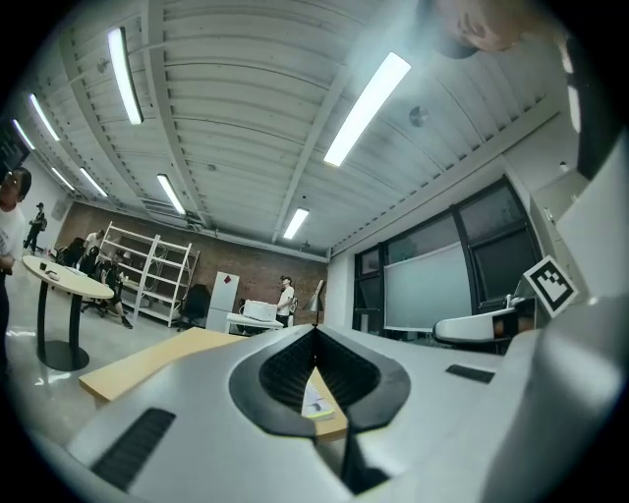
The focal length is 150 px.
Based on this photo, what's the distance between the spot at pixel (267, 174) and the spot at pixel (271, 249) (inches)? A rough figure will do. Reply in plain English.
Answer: The vector from the spot at pixel (267, 174) to the spot at pixel (271, 249) has a length of 93 in.
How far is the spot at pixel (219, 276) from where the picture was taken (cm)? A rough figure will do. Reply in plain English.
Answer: From the viewpoint of this photo, the spot at pixel (219, 276) is 310 cm away.
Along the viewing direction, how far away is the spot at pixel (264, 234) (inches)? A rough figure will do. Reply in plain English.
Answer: Relative to the camera, the spot at pixel (264, 234) sits at a depth of 166 in.
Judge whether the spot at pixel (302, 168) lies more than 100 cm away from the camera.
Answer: yes
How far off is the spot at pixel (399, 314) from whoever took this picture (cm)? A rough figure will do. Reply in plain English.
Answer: Measured from the camera, the spot at pixel (399, 314) is 239 cm away.
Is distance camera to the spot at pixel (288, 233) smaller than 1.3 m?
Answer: no
